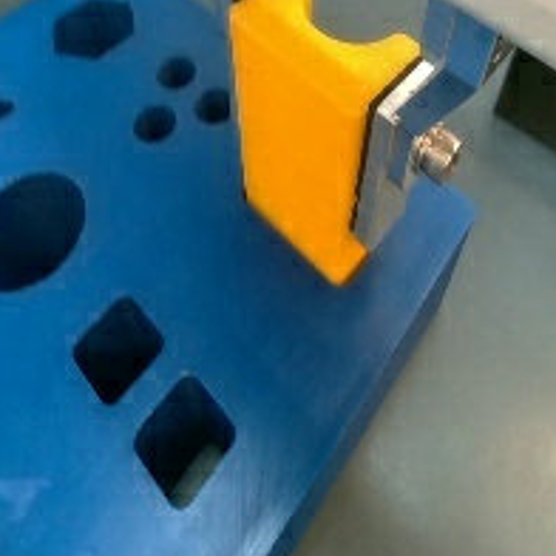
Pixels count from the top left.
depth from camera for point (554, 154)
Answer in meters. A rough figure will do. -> 0.25 meters
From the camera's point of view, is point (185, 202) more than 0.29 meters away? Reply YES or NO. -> NO
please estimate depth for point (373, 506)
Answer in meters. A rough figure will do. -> 0.17 meters
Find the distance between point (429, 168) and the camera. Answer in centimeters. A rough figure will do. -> 11 centimeters
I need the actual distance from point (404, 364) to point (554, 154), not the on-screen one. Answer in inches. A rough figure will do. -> 6 inches
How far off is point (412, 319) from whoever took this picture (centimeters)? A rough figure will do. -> 15 centimeters
